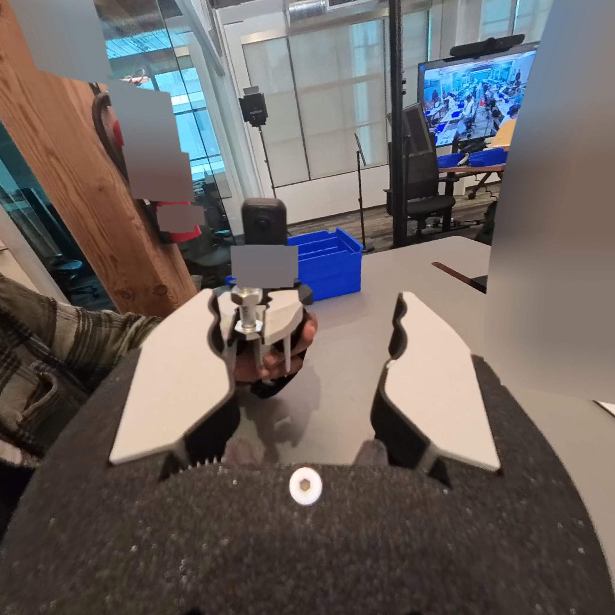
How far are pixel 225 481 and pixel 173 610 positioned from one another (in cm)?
1.6

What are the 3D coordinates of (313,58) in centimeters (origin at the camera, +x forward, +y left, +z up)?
(406.5, -8.8, 391.9)

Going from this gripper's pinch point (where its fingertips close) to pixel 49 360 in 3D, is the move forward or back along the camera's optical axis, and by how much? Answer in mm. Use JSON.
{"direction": "forward", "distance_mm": 190}

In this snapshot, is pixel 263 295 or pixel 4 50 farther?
pixel 4 50

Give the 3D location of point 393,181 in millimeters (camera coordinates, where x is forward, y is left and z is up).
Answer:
(1232, -409, 603)

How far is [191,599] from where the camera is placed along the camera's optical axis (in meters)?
0.04

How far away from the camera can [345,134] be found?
15.128 feet

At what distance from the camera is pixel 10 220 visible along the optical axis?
5.349ft

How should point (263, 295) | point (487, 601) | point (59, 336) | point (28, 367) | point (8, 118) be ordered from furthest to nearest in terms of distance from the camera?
1. point (8, 118)
2. point (59, 336)
3. point (28, 367)
4. point (263, 295)
5. point (487, 601)

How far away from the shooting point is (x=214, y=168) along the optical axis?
4.24m

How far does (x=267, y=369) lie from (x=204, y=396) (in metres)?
0.18

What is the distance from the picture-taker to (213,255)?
2473mm

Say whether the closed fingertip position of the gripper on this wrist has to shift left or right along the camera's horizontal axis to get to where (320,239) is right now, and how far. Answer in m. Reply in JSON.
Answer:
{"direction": "right", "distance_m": 0.036}

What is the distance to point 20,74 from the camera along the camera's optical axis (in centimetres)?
51.5

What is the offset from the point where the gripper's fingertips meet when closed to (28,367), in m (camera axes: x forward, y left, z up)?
(0.161, 0.329, -0.080)

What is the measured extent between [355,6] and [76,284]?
16.605 feet

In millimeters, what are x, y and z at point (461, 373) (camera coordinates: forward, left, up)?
(79, -47, -20)

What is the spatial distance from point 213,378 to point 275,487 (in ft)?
0.12

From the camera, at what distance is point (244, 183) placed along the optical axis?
437.8 cm

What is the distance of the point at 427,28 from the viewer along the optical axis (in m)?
4.01

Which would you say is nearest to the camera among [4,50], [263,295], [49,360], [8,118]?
[263,295]

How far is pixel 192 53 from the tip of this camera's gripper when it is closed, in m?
4.94

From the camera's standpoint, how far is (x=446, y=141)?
3615 millimetres

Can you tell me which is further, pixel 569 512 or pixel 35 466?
pixel 35 466

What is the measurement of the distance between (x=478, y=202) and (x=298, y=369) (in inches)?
200.04

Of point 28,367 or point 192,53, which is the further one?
point 192,53

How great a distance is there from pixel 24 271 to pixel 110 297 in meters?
1.67
